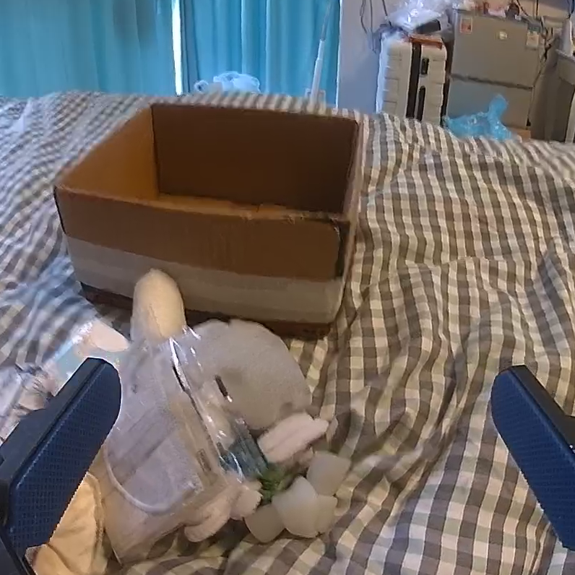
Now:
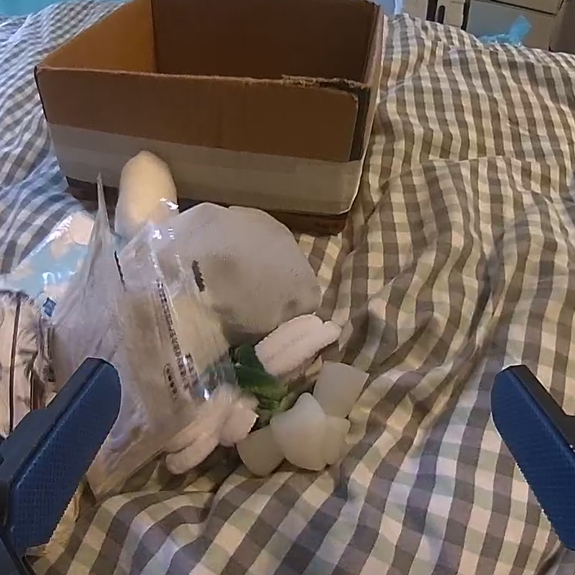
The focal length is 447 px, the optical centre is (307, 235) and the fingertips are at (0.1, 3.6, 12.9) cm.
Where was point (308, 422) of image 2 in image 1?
[303, 498]
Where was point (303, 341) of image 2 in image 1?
[297, 434]
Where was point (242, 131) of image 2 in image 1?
[241, 256]
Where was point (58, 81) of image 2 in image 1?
[75, 202]
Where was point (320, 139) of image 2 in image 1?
[308, 263]
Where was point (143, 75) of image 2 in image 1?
[154, 205]
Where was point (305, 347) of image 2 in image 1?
[299, 440]
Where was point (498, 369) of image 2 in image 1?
[461, 451]
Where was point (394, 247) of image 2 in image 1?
[373, 350]
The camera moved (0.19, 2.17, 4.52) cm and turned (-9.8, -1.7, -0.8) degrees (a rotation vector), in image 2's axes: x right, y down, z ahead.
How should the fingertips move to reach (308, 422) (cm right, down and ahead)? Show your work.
Same point in image 1: (303, 498)
Lens distortion: too large to triangulate
Estimated depth ≈ 17.0 cm
Right of the camera ≈ 0.0 cm
Down from the camera ≈ 7.6 cm
From the fingertips = (right, down, depth) - fingertips = (0.0, 7.6, 17.0) - (0.1, 3.6, 12.9) = (-0.1, 4.0, 4.1) cm
Between the fingers? no
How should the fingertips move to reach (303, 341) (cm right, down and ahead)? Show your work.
Same point in image 1: (297, 434)
Lens distortion: too large to triangulate
Estimated depth ≈ 19.7 cm
Right of the camera = (x - centre x) × depth / focal length = (303 - 307) × 19.7 / 447 = -0.2 cm
Down from the camera = (y - centre y) × depth / focal length = (341 - 235) × 19.7 / 447 = 4.7 cm
From the fingertips = (right, down, depth) - fingertips = (-0.2, 4.7, 19.7) - (0.1, 3.6, 12.9) = (-0.3, 1.1, 6.8) cm
Between the fingers? no
